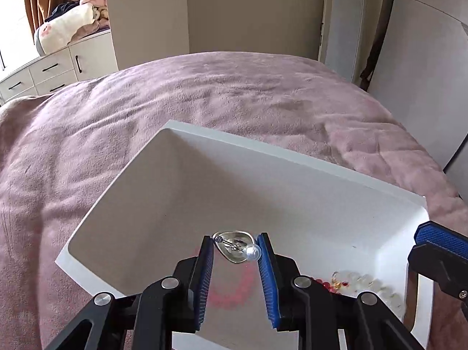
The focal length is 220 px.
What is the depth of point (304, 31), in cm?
106.7
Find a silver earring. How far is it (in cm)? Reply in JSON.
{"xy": [235, 250], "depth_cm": 11.3}
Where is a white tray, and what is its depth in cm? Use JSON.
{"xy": [266, 157], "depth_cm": 19.8}
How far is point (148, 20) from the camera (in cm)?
76.9
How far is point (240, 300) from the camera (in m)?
0.202
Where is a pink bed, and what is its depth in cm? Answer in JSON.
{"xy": [49, 172], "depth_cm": 28.2}
